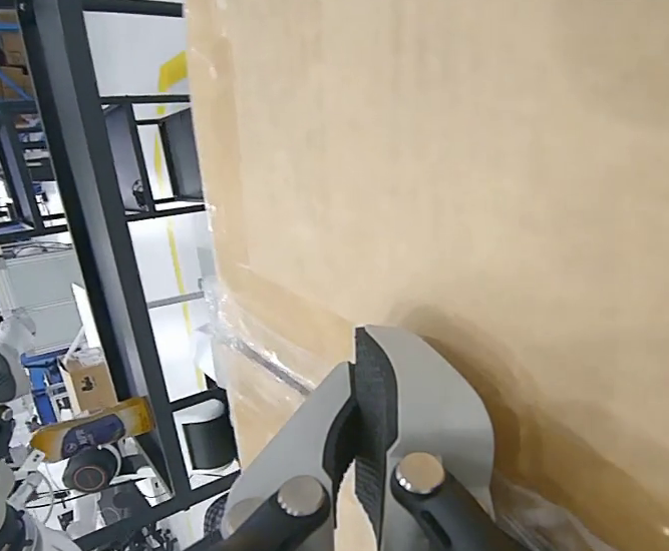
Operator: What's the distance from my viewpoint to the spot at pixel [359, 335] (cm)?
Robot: around 11.5 cm
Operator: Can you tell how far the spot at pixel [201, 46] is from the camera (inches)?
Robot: around 6.7 in
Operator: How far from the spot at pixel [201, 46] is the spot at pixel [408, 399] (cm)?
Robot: around 14.1 cm
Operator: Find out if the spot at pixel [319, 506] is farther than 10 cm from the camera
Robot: no
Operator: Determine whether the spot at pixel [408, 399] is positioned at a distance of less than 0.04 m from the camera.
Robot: no
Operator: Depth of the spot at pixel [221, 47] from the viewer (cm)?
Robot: around 16.1 cm
